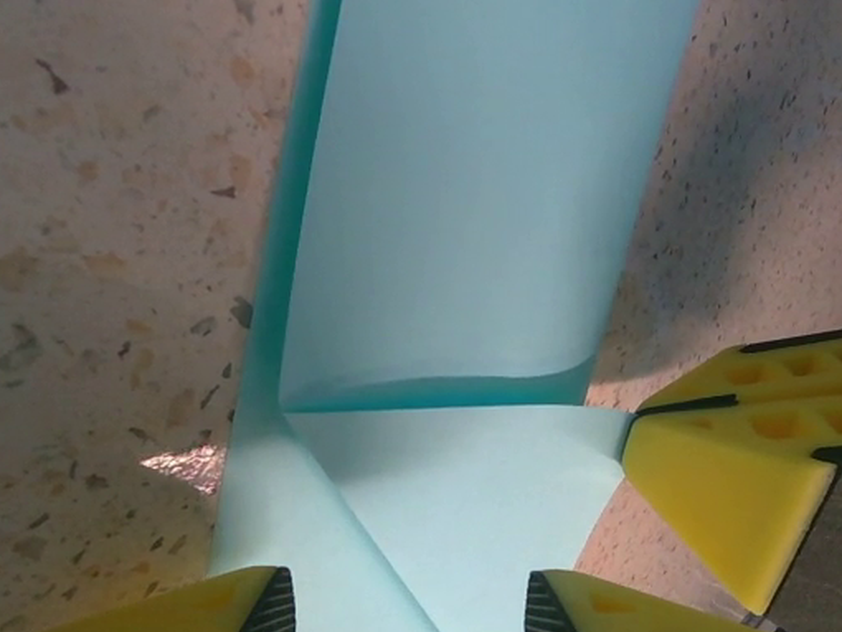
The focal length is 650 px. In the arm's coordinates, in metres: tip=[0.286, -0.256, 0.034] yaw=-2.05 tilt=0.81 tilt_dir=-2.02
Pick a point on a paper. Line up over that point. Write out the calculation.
Paper: at (421, 461)
Going straight down, the gripper lands at: (308, 522)
Gap right in the picture ≈ 0.027 m
Gap up in the picture ≈ 0.000 m
Picture right, in the arm's axes = (cos(yaw), sin(yaw)) = (cos(-2.05), sin(-2.05)) = (-0.461, -0.887)
Picture up, in the arm's axes = (-sin(yaw), cos(yaw)) = (0.887, -0.461)
Move = gap right * picture right + gap up * picture up = 0.027 * (-0.461, -0.887) + 0.000 * (0.887, -0.461) = (-0.012, -0.024) m
Goal = tip + move = (0.286, -0.256) + (-0.012, -0.024) = (0.274, -0.280) m
Length of the move = sqrt((-0.012)^2 + (-0.024)^2) = 0.027 m
Lined up already (within 0.02 m)? 0.027 >= 0.02, so no
